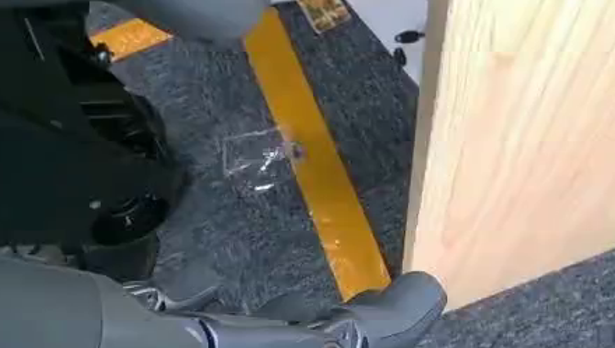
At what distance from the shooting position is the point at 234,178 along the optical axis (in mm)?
781

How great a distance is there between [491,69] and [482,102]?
0.97 inches

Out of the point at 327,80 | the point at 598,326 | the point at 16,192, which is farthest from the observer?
the point at 327,80

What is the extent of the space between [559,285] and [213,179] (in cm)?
43.3

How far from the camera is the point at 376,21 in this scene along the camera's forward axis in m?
0.838

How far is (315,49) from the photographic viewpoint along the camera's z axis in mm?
867

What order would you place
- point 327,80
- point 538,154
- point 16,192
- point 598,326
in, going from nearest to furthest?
point 16,192 → point 538,154 → point 598,326 → point 327,80

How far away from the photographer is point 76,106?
0.968 feet

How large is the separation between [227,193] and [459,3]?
1.946 feet

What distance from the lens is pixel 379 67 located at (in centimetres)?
84.2

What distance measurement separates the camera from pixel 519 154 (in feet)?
1.124

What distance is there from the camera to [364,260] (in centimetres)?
71.8

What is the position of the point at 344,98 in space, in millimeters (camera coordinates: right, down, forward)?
(49, -101, 823)

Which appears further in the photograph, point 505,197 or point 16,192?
point 505,197

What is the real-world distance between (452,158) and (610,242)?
43.0 centimetres

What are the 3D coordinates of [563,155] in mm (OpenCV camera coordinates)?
(153, -11, 369)

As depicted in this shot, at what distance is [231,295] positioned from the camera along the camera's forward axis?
2.311 feet

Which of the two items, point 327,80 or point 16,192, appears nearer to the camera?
point 16,192

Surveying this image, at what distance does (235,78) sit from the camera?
85.7 cm

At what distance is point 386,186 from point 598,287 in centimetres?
26.3

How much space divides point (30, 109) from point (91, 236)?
4.31 inches

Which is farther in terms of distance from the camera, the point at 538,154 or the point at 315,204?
the point at 315,204

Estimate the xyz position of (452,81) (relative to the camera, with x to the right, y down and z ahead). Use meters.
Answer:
(0.058, -0.037, 0.249)
